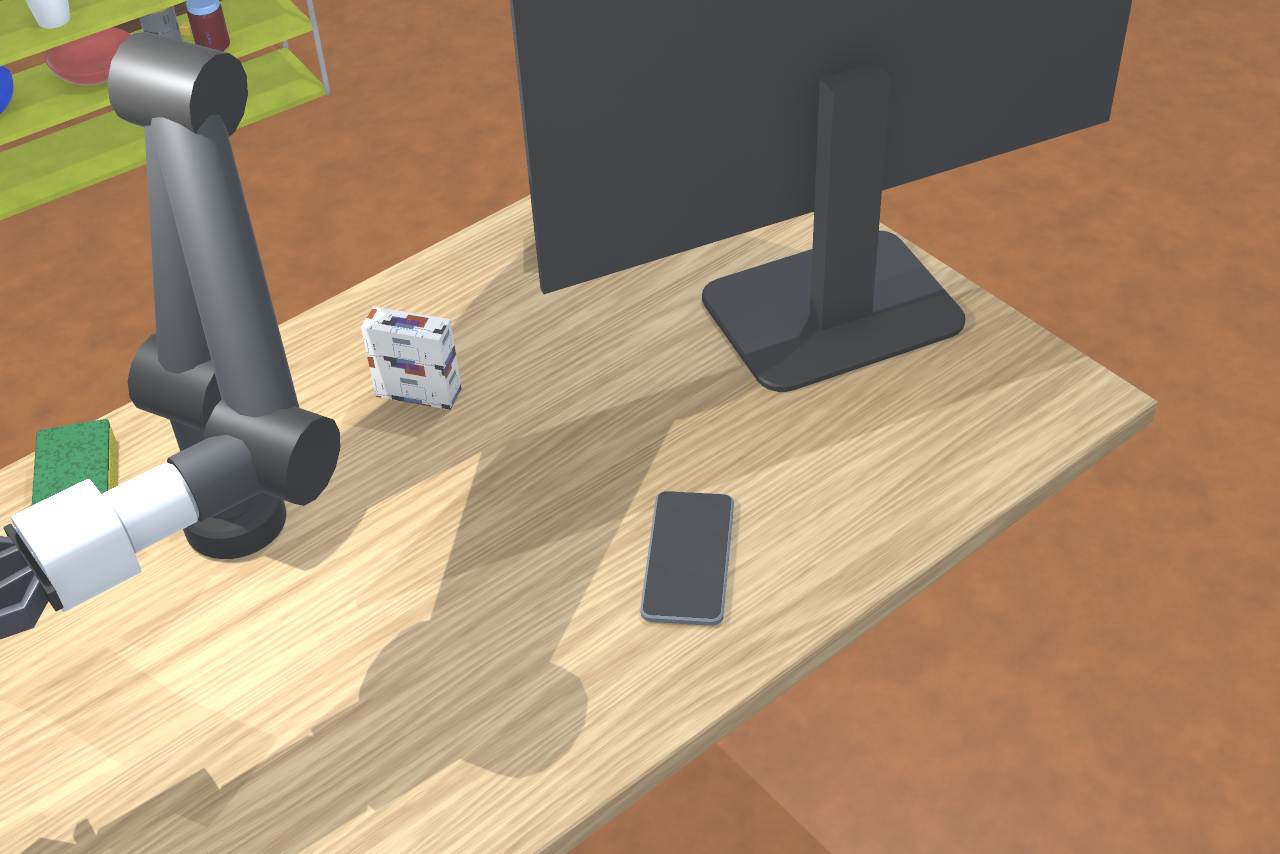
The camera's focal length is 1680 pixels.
Question: I need to know which is nearer the camera, the spot at (890, 209) or the monitor at (787, 140).
Answer: the monitor at (787, 140)

Question: How far from the phone at (688, 558) is the box at (412, 357)?
Answer: 0.32m

Question: is the camera less than 0.89m away from the box at (412, 357)
Yes or no?
Answer: no

Question: How much farther into the scene does the spot at (20, 441) lie than the spot at (1080, 126)?
Answer: 1.13m

Question: distance from camera to the spot at (1008, 63)?
Answer: 1.52m

Question: Camera-to-phone at (688, 558) range?
Answer: 1.42m

Question: Need depth of the spot at (755, 310) from the camera.
Answer: 1.63m

Question: If you measured from the camera, would the spot at (225, 533) or the spot at (943, 793) be closer?
Answer: the spot at (225, 533)

